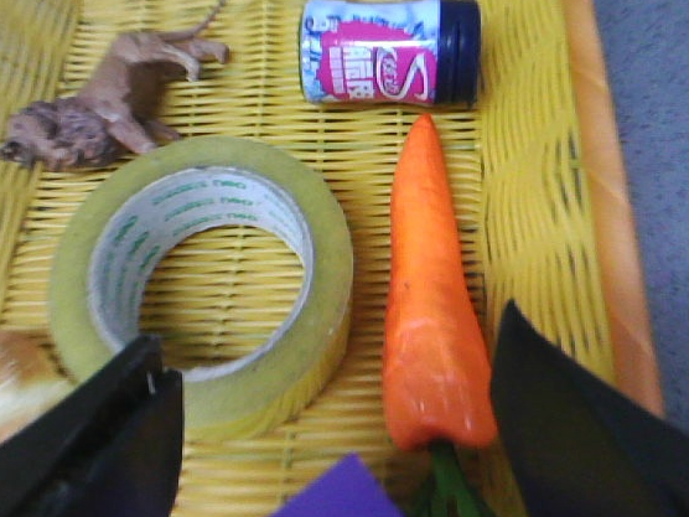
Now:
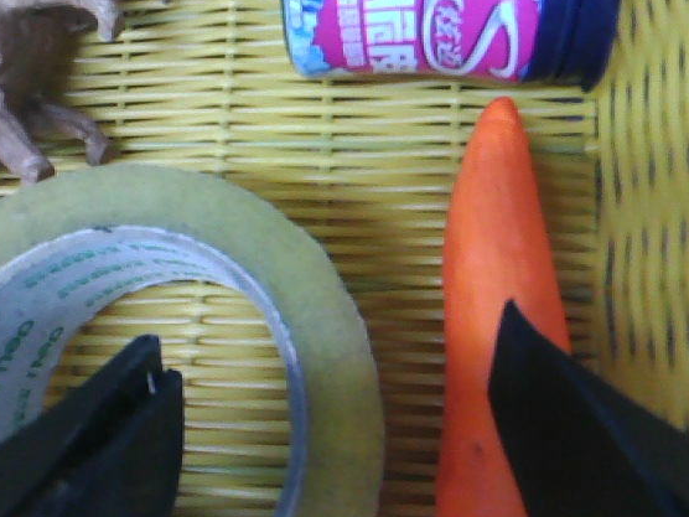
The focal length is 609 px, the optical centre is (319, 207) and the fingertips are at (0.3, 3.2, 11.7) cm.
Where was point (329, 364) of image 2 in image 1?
[324, 231]
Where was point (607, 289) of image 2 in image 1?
[486, 223]
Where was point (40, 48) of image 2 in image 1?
[147, 87]
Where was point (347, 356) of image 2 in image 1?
[334, 227]
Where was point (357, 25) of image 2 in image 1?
[340, 68]
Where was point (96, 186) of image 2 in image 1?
[196, 147]
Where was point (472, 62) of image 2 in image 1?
[404, 90]
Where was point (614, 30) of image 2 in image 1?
[477, 70]
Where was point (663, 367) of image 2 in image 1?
[512, 258]
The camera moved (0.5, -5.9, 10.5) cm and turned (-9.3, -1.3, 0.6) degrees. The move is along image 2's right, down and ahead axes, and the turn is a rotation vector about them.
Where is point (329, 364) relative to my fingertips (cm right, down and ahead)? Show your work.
Same point in image 1: (324, 231)
Lens distortion: small
Without the rotation = (324, 231) rotated by (9.3, 1.3, -0.6) degrees = (338, 132)
Shift in y = 132 - 364 = -232 px
Pixels from centre = 132 - 207 = -75 px
Depth = (focal length * move down - pixels from centre * move ahead) / shift = (609 * (-5.9) - (-75) * 10.5) / (-232) = (-3593.1 - (-787.5)) / (-232) = -2805.6 / (-232) = 12.1 cm
Right of the camera = (x - centre x) * depth / focal length = (329 - 319) * 12.1 / 609 = 0.2 cm
Down from the camera = (y - centre y) * depth / focal length = (364 - 207) * 12.1 / 609 = 3.1 cm
Offset = (right, down, depth) - fingertips = (0.2, 3.1, 12.1) - (0.3, 3.2, 11.7) = (-0.1, -0.1, 0.4) cm
Between the fingers? yes
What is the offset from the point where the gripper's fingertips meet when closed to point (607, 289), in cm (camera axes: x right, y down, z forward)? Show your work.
Same point in image 1: (486, 223)
Lens distortion: small
Without the rotation = (486, 223) rotated by (9.3, 1.3, -0.6) degrees = (502, 122)
Shift in y = 122 - 289 = -167 px
Pixels from centre = 122 - 207 = -85 px
Depth = (focal length * move down - pixels from centre * move ahead) / shift = (609 * (-5.9) - (-85) * 10.5) / (-167) = (-3593.1 - (-892.5)) / (-167) = -2700.6 / (-167) = 16.2 cm
Right of the camera = (x - centre x) * depth / focal length = (607 - 319) * 16.2 / 609 = 7.7 cm
Down from the camera = (y - centre y) * depth / focal length = (289 - 207) * 16.2 / 609 = 2.2 cm
Offset = (right, down, depth) - fingertips = (7.7, 2.2, 16.2) - (0.3, 3.2, 11.7) = (7.4, -1.0, 4.5) cm
Between the fingers? no
